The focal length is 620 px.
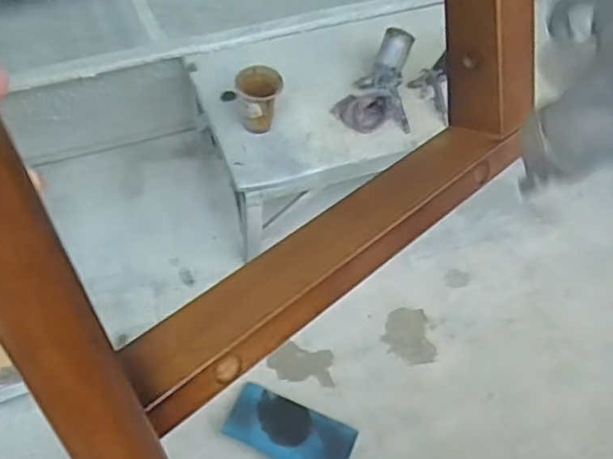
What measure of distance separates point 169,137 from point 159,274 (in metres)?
0.497

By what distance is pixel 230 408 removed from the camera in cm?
150.4

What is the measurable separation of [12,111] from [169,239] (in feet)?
1.780

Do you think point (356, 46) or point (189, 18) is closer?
point (356, 46)

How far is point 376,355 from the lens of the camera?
1.593m

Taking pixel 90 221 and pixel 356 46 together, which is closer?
pixel 356 46

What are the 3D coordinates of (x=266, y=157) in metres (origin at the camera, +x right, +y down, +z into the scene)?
(-0.097, -0.173, 1.480)

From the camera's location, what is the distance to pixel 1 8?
6.576 feet

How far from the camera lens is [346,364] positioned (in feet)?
5.206

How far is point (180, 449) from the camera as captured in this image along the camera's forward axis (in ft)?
4.856

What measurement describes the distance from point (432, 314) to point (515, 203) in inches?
15.83

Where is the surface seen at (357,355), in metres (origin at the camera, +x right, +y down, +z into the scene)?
(0.131, 0.323, 1.596)

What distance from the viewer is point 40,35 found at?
6.856 ft

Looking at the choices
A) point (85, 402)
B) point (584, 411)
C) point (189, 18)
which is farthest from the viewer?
point (189, 18)

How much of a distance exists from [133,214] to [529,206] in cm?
114.4

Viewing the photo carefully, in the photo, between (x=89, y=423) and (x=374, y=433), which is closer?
(x=89, y=423)

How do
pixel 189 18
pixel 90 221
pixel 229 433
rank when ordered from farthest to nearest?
pixel 189 18 > pixel 90 221 > pixel 229 433

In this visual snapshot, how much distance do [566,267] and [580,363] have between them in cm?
25.2

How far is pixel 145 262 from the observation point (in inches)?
66.34

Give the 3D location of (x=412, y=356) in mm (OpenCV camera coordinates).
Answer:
(277, 333, 1634)

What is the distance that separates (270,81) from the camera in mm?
1449

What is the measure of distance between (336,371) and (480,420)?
1.223 feet

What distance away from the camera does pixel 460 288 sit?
1762 mm
